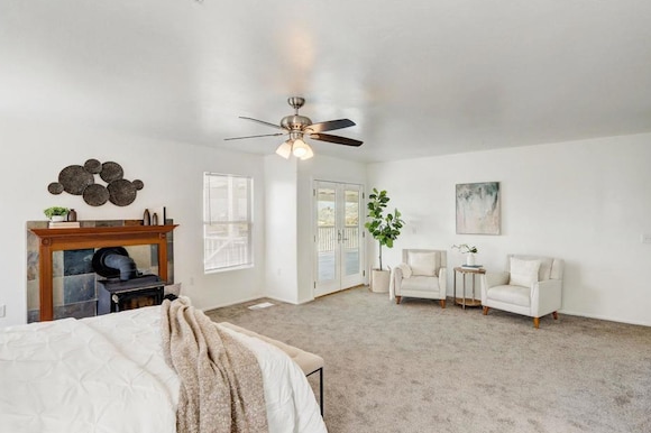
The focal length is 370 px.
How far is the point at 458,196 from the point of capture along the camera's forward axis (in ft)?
20.2

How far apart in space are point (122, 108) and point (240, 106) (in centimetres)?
117

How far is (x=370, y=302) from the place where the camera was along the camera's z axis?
6.03 m

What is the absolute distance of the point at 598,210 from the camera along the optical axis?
496 centimetres

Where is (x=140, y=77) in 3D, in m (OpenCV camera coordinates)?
(-1.39, -1.05, 2.81)

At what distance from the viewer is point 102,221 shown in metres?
4.60

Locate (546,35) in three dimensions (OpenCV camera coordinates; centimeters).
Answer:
(127, -104, 211)

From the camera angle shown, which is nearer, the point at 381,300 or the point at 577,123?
the point at 577,123

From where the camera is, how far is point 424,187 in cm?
660

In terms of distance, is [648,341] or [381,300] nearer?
[648,341]

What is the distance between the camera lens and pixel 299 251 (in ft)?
19.8

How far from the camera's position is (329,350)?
155 inches

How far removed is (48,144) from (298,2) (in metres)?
3.85

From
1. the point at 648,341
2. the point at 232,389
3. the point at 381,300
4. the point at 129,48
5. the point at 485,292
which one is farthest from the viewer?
the point at 381,300

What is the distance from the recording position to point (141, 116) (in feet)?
12.7

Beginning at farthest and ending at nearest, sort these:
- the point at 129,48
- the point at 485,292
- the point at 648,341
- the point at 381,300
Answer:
the point at 381,300, the point at 485,292, the point at 648,341, the point at 129,48

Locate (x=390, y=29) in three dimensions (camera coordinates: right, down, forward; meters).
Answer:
(0.36, -1.04, 2.06)

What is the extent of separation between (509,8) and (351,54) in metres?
0.92

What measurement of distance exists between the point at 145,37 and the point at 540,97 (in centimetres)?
313

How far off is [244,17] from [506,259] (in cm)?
518

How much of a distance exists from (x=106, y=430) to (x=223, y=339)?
2.70 feet

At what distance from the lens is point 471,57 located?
2424 millimetres

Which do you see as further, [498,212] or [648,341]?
[498,212]
